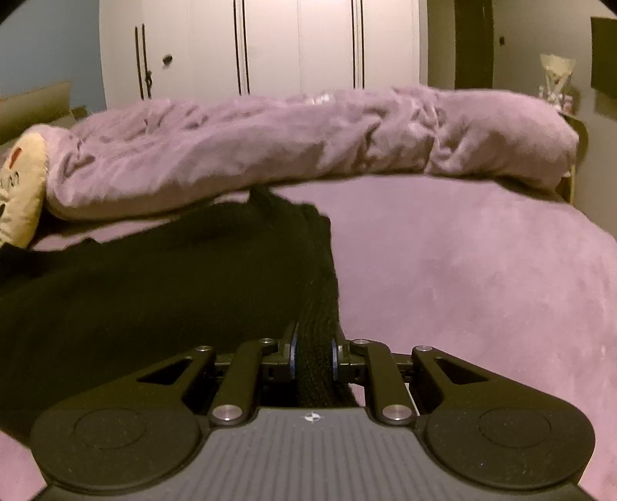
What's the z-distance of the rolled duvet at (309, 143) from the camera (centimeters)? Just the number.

44.8

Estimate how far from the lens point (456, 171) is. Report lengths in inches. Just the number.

18.2

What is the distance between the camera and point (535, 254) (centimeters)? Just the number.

27.0

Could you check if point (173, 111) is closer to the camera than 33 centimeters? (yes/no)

No.

